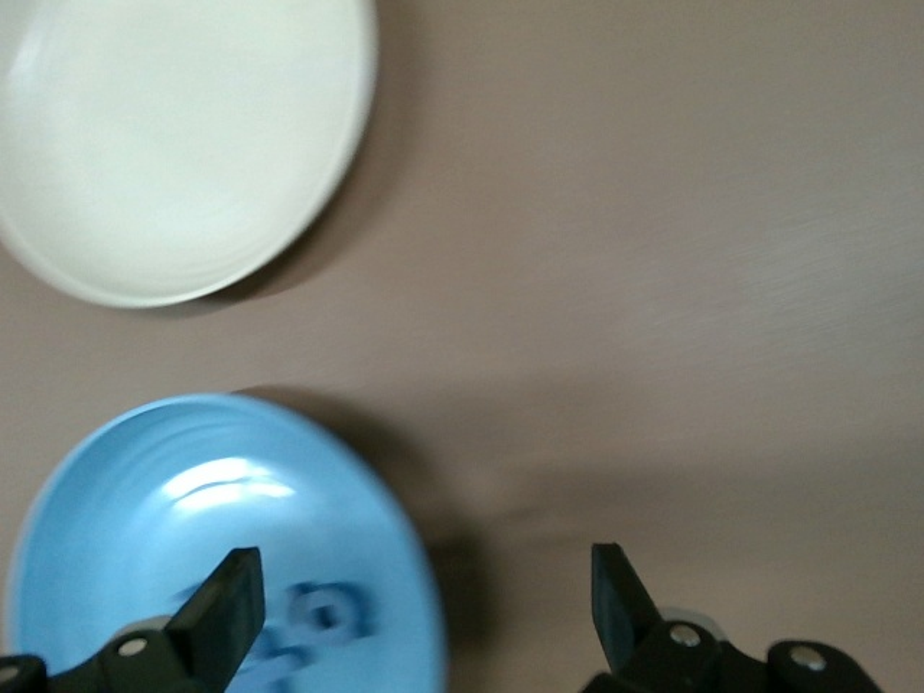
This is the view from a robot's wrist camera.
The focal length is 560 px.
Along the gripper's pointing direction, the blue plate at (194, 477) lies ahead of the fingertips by 88 mm.
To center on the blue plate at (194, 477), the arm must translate left.
